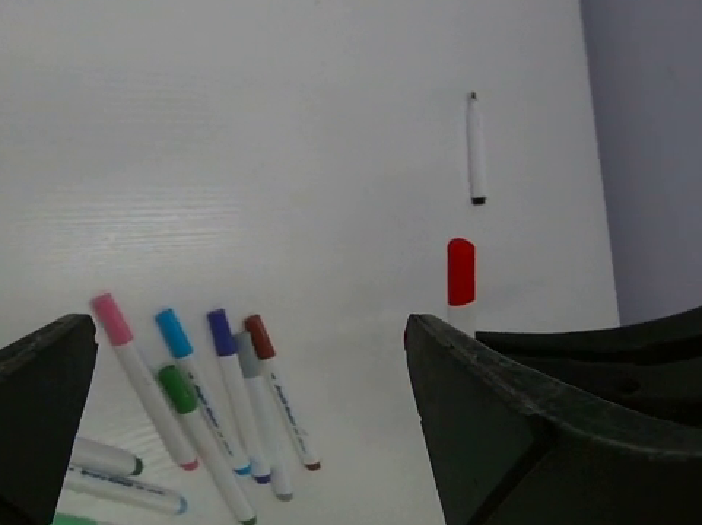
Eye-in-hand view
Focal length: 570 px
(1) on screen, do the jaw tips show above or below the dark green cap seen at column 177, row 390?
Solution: Above
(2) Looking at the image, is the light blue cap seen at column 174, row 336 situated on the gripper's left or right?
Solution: Left
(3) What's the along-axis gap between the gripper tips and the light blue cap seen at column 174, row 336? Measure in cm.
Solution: 10.5 centimeters
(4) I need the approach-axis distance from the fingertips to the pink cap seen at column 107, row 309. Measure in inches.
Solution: 4.1 inches
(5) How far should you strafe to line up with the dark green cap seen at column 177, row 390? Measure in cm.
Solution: Left 5.2 centimeters
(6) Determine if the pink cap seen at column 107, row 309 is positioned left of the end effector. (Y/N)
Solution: Y
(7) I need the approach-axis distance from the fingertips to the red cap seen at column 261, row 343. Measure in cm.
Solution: 12.1 centimeters
